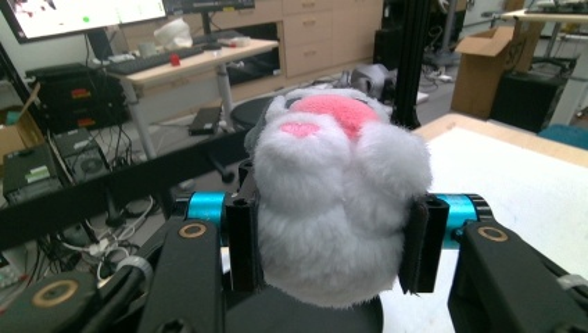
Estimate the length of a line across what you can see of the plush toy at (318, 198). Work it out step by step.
True size ≈ 4.5 cm
Edges: (259, 206), (428, 184)
Apparent size = √((428 - 259)² + (206 - 184)²) = 170 px
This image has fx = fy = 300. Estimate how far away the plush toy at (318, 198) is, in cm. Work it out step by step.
Distance from the camera = focal length · true size / apparent size = 300 · 4.5 / 170 = 7.9 cm
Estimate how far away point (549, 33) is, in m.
3.457
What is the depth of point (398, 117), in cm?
149.2
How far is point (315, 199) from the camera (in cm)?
7.4
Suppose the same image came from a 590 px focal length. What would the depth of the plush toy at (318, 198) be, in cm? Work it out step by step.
Distance from the camera = focal length · true size / apparent size = 590 · 4.5 / 170 = 15.6 cm
